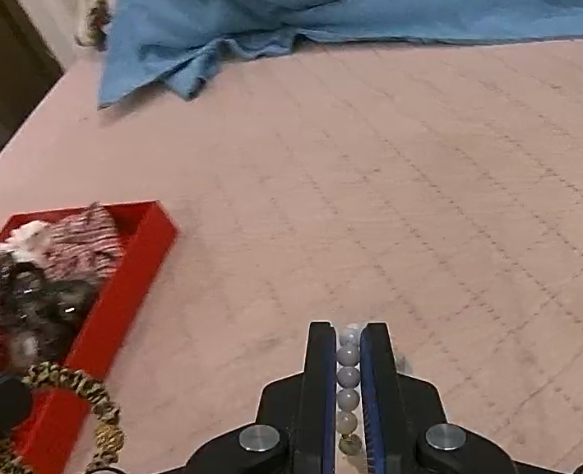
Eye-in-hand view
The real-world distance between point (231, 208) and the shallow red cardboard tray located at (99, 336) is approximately 15.1 cm.
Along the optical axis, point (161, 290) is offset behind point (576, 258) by 12.4 cm.
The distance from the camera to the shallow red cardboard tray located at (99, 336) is 33.8 cm.
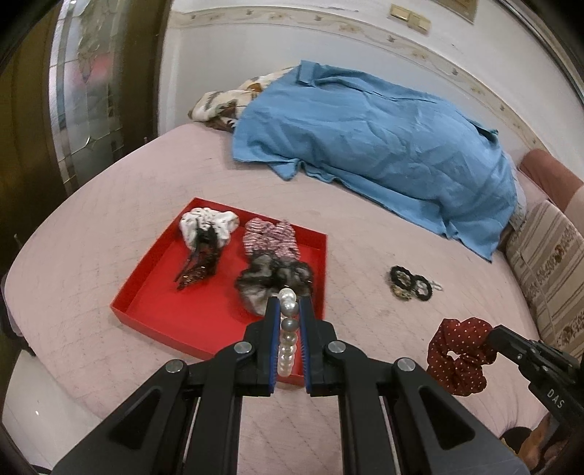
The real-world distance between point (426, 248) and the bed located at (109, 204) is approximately 72.8 cm.
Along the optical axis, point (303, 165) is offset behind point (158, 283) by 34.8 cm.
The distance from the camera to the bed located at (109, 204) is 33.9 cm.
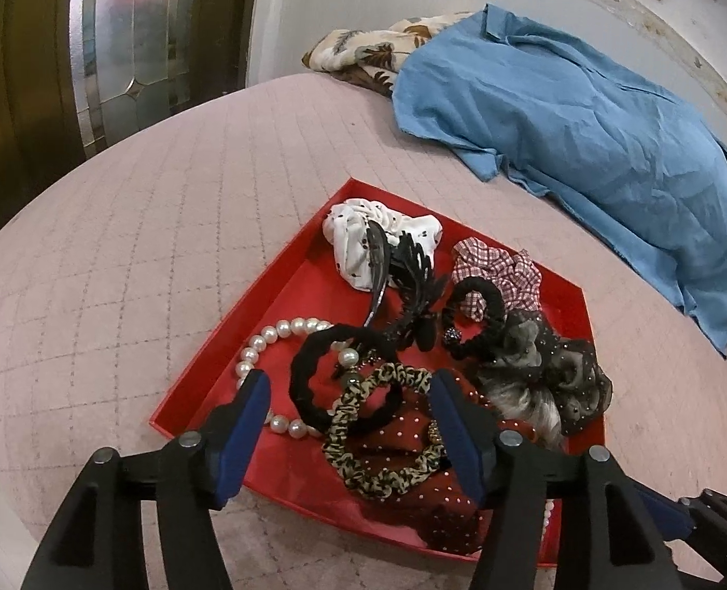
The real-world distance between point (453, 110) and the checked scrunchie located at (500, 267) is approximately 36.0 cm.
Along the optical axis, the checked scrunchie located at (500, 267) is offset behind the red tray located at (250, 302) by 7.0 cm.
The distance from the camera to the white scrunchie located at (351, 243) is 20.6 cm.
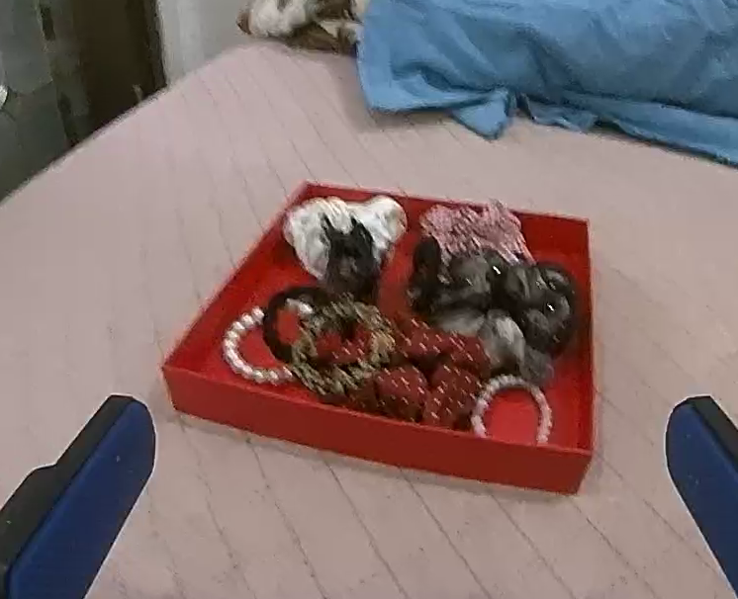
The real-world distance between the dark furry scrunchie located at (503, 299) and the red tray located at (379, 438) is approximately 11.8 cm.
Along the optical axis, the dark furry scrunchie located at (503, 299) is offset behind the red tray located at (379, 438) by 5.7 cm.
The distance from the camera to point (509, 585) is 26.1 cm.
